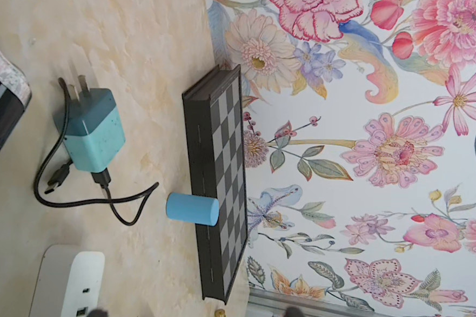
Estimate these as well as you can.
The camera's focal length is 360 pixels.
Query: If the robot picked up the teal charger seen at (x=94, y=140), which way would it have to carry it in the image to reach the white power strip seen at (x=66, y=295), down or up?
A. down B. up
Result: A.
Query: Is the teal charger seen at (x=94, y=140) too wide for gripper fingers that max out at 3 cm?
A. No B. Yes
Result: B.
